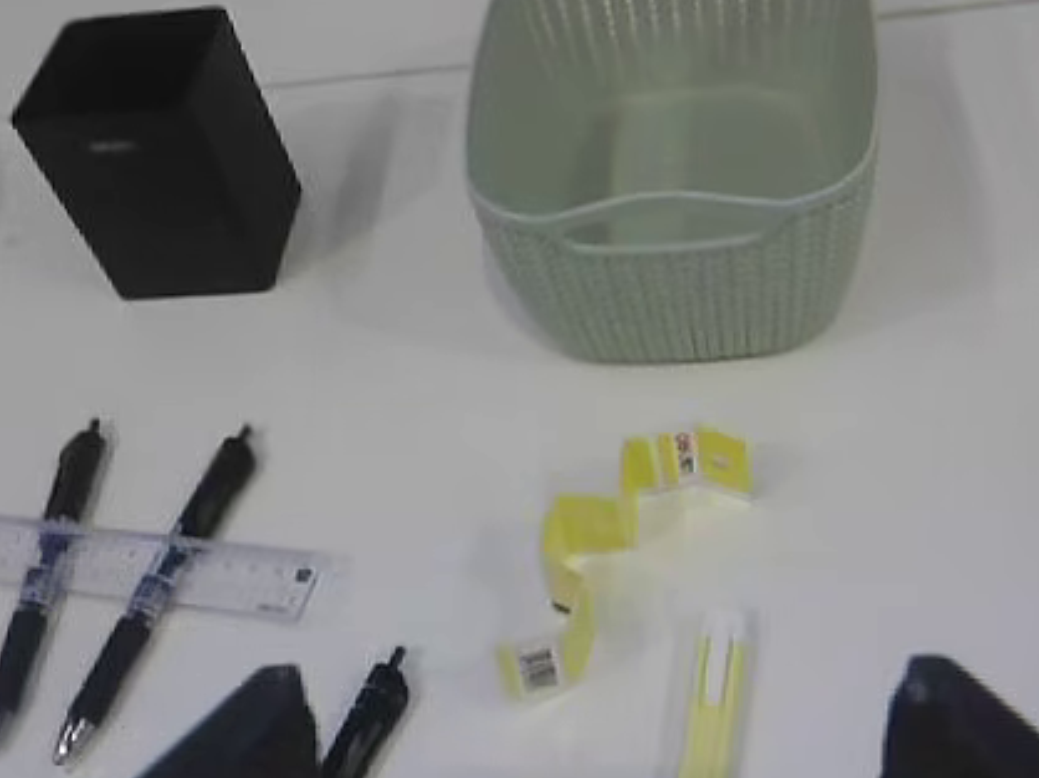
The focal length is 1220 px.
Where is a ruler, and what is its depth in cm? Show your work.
Pixel: (247, 580)
Opposite edges: (120, 596), (128, 532)
Apparent size = sqrt((128 - 120)**2 + (596 - 532)**2) = 64 px
Actual size ~ 2.5 cm
Distance = focal length * actual size / apparent size = 1220 * 2.5 / 64 = 47.7 cm
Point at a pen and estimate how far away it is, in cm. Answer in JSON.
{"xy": [232, 468], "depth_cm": 47.9}
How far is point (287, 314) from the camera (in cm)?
54.3
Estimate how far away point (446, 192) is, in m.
0.582
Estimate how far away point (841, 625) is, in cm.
40.7
